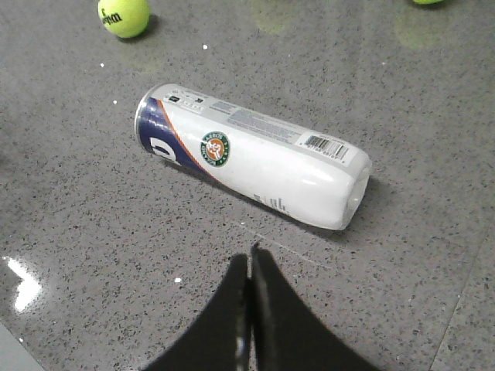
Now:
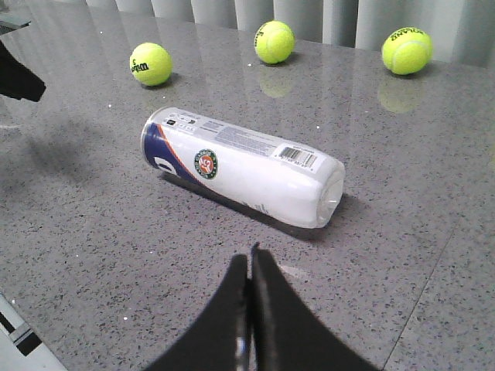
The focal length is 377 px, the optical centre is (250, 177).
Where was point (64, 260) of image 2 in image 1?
[66, 285]
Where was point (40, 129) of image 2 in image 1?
[12, 108]
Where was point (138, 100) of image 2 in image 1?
[116, 60]
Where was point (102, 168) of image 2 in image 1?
[89, 160]
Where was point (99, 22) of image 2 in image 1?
out of view
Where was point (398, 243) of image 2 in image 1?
[425, 250]
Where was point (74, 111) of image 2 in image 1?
[46, 81]
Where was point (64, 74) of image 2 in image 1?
[27, 26]
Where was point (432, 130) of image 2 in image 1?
[462, 87]
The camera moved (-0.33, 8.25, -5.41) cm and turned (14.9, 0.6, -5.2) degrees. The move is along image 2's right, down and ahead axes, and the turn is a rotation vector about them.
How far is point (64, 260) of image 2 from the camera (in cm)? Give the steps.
In image 1: (66, 285)
Lens distortion: small
Corrected for the turn = (66, 285) rotated by (-14.9, -0.6, 5.2) degrees = (25, 383)
Parallax in y = 383 - 260 = 123 px
Pixels from centre = 383 - 177 = 206 px
Depth = (focal length · move down - pixels from centre · move ahead) / parallax = (377 · 8.25 - 206 · (-5.41)) / 123 = (3110.25 - (-1114.46)) / 123 = 4224.71 / 123 = 34.3 cm
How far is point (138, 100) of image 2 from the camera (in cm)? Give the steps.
In image 1: (116, 60)
Lens distortion: small
Corrected for the turn = (116, 60) rotated by (-14.9, -0.6, 5.2) degrees = (124, 150)
Parallax in y = 150 - 100 = 50 px
Pixels from centre = 150 - 177 = -27 px
Depth = (focal length · move down - pixels from centre · move ahead) / parallax = (377 · 8.25 - (-27) · (-5.41)) / 50 = (3110.25 - 146.07) / 50 = 2964.18 / 50 = 59.3 cm
